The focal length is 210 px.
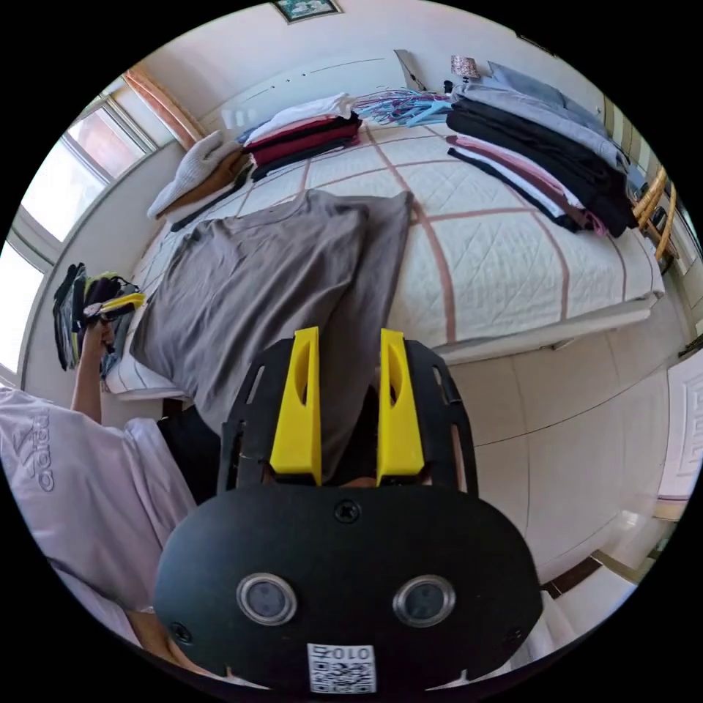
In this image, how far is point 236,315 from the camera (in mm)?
259

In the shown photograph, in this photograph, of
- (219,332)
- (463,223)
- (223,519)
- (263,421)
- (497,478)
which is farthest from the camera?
(497,478)

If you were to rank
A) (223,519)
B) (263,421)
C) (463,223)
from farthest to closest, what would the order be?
(463,223)
(263,421)
(223,519)

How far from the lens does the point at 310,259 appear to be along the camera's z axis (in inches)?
9.20

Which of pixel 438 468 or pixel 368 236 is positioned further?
pixel 368 236

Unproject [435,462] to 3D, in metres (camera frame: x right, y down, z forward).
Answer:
(0.028, 0.034, 0.061)

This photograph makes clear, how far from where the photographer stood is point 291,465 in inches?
2.37

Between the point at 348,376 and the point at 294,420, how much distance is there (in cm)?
15.7

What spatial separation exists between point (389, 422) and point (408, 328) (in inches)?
7.96

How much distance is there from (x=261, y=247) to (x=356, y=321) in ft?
0.681

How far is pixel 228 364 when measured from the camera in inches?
10.09

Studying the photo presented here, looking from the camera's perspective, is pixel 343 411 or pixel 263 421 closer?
pixel 263 421

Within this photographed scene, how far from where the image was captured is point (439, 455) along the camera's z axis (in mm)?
63

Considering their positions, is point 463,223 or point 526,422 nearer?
point 463,223

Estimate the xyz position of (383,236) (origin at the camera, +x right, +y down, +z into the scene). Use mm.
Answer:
(40, -159, 235)

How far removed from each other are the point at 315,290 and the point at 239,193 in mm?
580

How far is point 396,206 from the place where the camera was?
0.769 feet

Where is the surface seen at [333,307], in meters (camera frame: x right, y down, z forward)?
(-0.021, -0.062, 0.231)

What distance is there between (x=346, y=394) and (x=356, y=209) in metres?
0.238

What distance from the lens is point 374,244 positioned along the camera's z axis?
0.772 ft

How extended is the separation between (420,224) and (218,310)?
0.318m

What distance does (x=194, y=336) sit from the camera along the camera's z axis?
294 millimetres

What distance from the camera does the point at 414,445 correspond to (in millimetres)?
66
